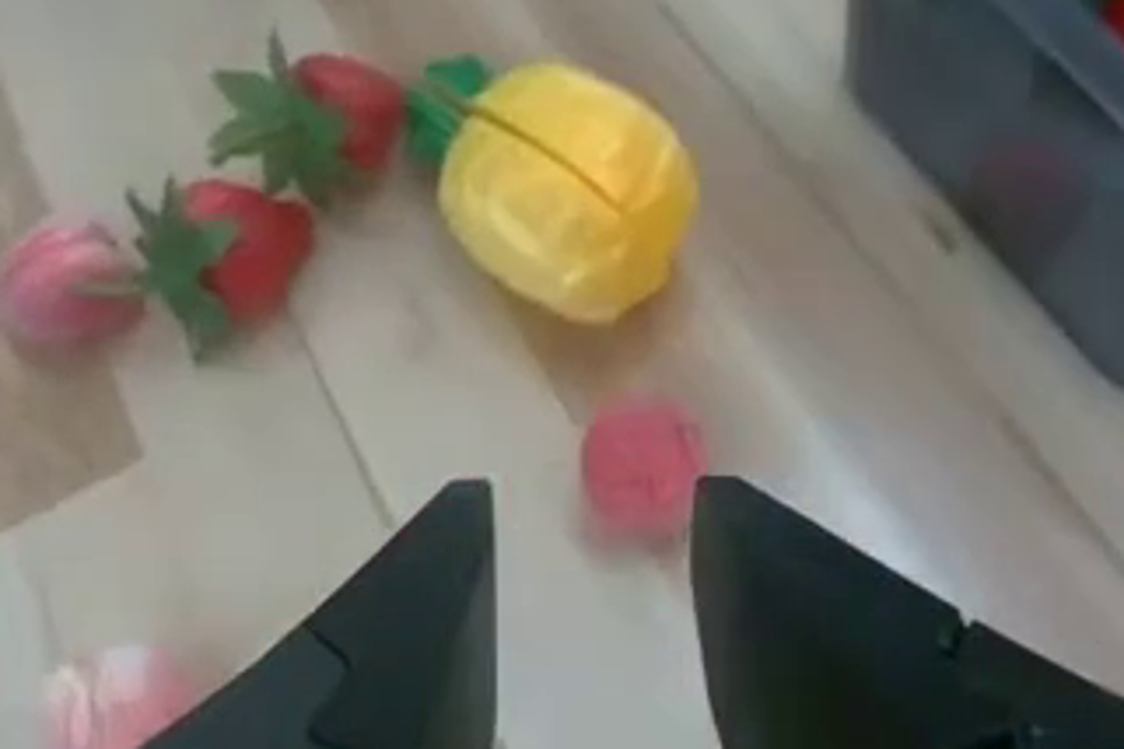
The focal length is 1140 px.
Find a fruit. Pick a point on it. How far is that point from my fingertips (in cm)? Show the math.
Where the fingertips would meet: pixel (598, 520), depth ~ 10.9 cm
Fruit: pixel (565, 183), depth ~ 22.4 cm
Forward = object depth - fingertip depth = 22.4 - 10.9 = 11.5 cm
Right of the fingertips ~ 0.5 cm
Down from the fingertips ~ -4.6 cm
Total distance = sqrt(forward**2 + right**2 + down**2) = sqrt(11.5**2 + 0.5**2 + (-4.6)**2) = 12.4 cm
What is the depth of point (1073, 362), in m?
0.240
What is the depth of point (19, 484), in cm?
25.7
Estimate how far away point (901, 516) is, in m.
0.230
